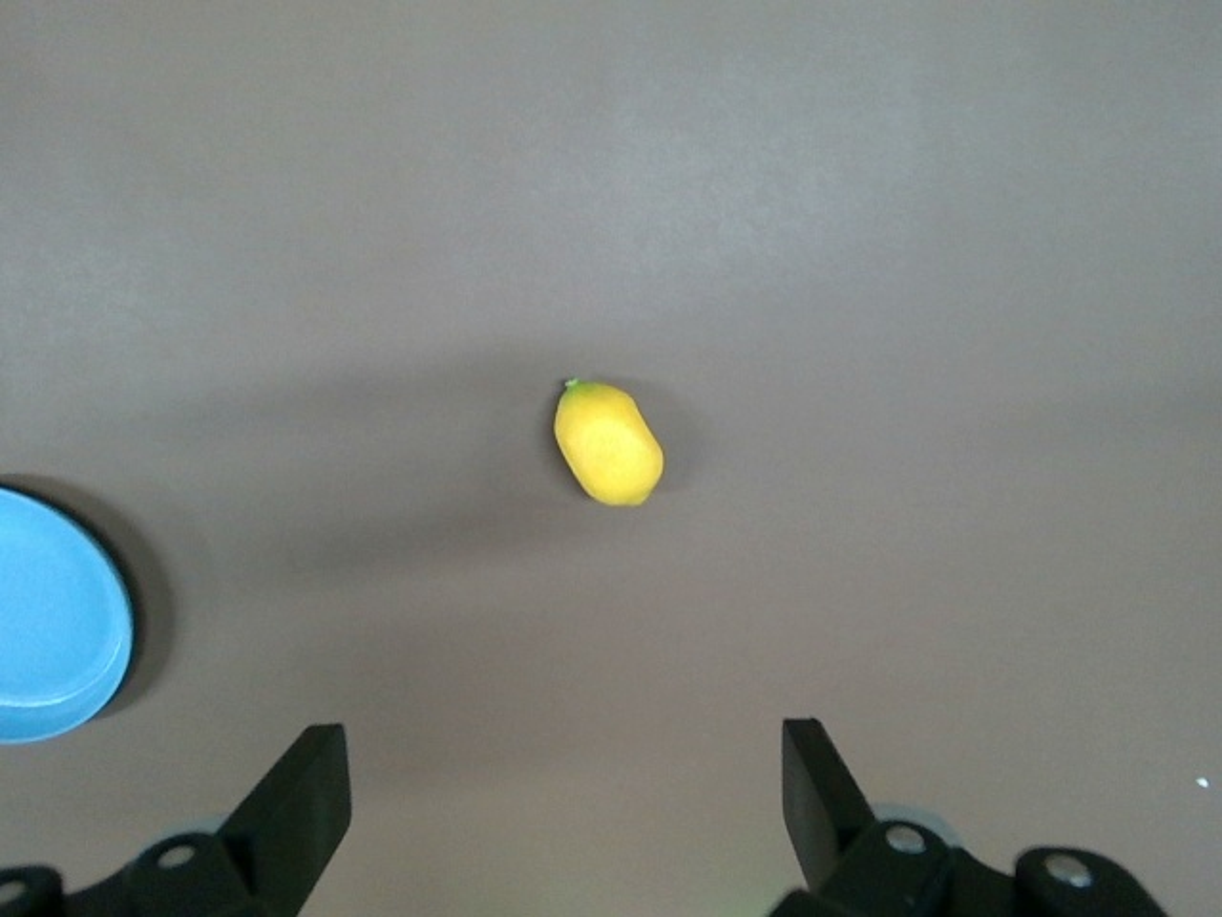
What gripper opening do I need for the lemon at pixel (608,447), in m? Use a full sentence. The lemon at pixel (608,447) measures 0.06 m across.
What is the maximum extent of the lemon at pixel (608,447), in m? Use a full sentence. The object referred to as the lemon at pixel (608,447) is roughly 0.09 m long.
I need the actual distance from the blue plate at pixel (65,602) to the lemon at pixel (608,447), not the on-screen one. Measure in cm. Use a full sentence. The distance of the blue plate at pixel (65,602) from the lemon at pixel (608,447) is about 41 cm.
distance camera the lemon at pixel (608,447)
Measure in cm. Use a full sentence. From the lens, the lemon at pixel (608,447) is about 47 cm away.
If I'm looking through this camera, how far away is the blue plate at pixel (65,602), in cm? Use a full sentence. Along the camera's viewing axis, the blue plate at pixel (65,602) is 53 cm out.
